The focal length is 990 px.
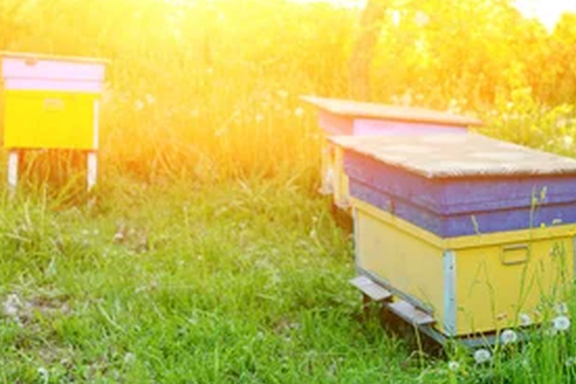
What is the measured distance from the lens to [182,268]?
5959 millimetres

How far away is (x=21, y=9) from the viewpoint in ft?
45.1

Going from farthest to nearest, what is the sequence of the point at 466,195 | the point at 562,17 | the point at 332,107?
the point at 562,17
the point at 332,107
the point at 466,195

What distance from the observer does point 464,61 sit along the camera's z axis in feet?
37.5

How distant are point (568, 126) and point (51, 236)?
15.5 ft

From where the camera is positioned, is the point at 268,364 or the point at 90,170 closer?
the point at 268,364

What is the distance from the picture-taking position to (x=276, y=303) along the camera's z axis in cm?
532

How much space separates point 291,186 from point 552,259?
143 inches

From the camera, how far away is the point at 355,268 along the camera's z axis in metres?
5.63

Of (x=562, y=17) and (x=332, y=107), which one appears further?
(x=562, y=17)

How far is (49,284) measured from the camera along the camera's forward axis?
5760mm

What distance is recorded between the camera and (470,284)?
4.21 m

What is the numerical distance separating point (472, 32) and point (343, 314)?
4905 mm

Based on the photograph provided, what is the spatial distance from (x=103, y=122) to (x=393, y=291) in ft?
15.3

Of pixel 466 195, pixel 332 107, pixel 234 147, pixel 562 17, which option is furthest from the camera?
pixel 562 17

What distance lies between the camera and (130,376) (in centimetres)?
434

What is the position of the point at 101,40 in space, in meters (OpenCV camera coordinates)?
(-2.36, -1.93, 12.78)

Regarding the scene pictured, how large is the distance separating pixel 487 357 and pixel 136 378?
59.0 inches

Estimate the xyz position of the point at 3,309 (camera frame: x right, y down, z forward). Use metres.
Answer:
(-1.46, 0.61, 5.28)

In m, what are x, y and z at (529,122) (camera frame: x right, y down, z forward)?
(2.17, -0.63, 8.72)

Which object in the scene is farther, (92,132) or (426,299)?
(92,132)

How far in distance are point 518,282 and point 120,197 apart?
4140mm

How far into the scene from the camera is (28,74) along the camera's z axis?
23.4 ft
